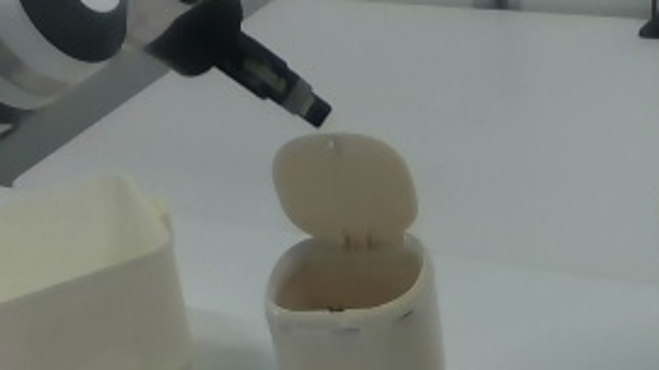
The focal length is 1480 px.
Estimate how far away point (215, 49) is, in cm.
107.9
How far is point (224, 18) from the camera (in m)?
1.075
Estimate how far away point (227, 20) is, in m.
1.077
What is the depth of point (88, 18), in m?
0.922
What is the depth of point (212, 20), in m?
1.068
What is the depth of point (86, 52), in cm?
93.0
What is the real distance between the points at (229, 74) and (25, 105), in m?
0.194
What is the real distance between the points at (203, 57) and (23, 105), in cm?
16.1
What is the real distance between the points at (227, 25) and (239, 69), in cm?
3.5
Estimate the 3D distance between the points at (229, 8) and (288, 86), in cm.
7.0
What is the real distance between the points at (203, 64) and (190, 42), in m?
0.023
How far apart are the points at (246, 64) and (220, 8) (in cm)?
4.7
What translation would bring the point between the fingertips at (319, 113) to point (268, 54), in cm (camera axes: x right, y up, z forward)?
-3.2, 3.3, -7.4
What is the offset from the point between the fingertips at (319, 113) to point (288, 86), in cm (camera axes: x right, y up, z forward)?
-1.4, 0.5, -10.0
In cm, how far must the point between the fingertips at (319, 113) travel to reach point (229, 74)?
10.6
